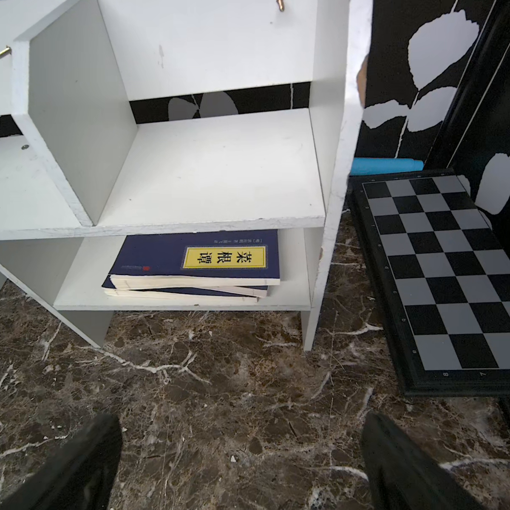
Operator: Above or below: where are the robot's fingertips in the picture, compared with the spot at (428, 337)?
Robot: Below.
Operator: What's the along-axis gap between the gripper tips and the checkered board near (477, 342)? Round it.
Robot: About 21 cm.
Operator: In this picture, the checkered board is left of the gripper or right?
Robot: Right.
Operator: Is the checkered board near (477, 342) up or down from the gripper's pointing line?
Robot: Down.
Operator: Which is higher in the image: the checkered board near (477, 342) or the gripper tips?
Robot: The checkered board near (477, 342).
